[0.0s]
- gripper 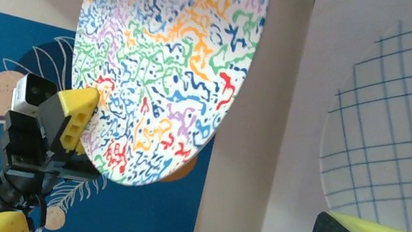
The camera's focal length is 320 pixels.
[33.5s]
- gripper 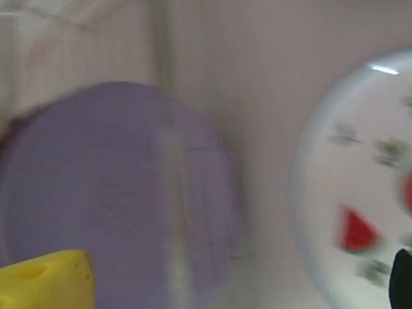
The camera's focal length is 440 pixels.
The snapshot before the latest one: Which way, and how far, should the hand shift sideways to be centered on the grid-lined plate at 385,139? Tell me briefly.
Just about 161 mm right.
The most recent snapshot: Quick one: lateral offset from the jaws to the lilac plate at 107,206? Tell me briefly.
97 mm left, roughly.
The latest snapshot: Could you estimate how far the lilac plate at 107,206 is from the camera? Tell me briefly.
316 mm from the camera.
